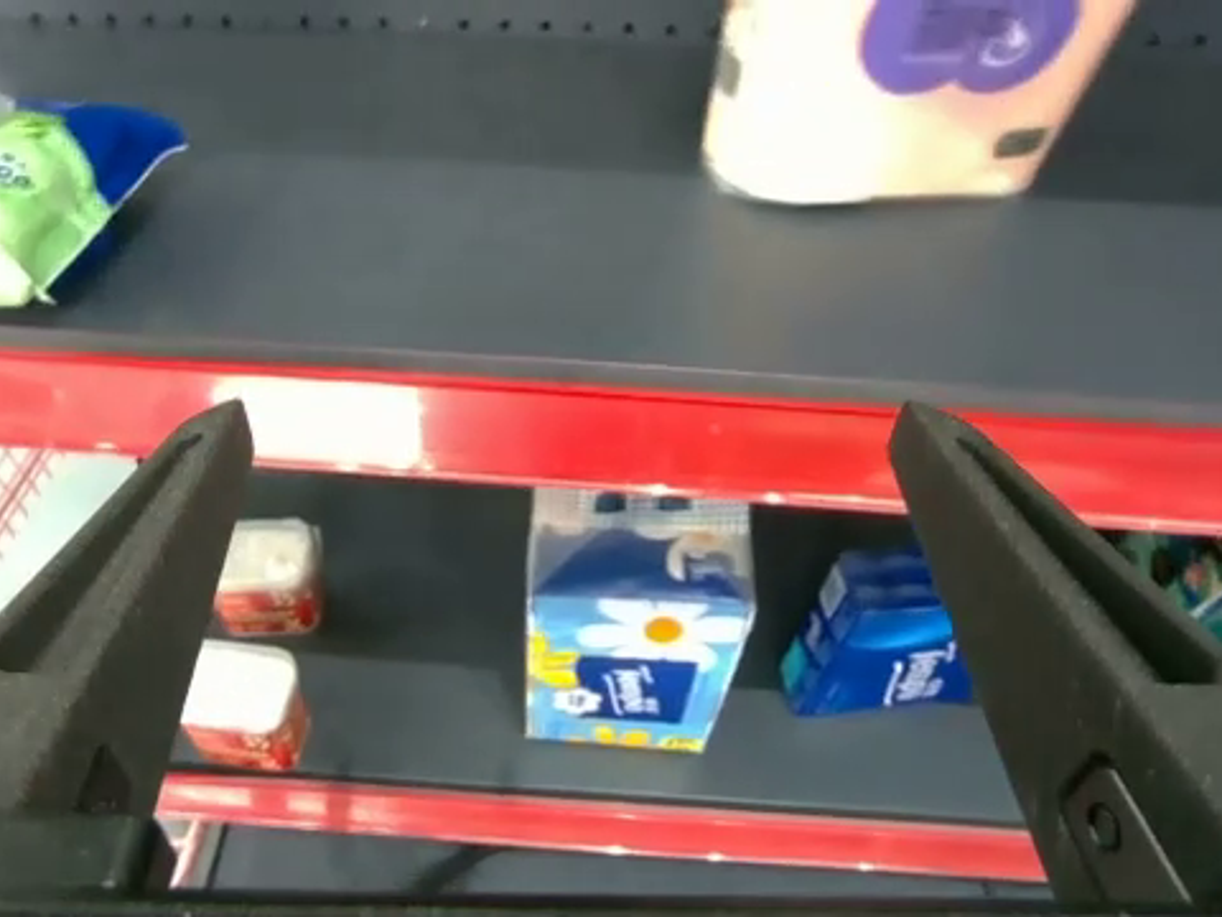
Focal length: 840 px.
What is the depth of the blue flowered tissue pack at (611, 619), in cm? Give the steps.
Physical size ≈ 13.2 cm
Edge pixels: (527, 613), (746, 629)
Apparent size = √((746 - 527)² + (629 - 613)²) = 220 px
Depth = focal length · physical size / apparent size = 840 · 13.2 / 220 = 50.4 cm
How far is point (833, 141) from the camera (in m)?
0.354
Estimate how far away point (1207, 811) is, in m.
0.068
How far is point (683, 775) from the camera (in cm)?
62.6
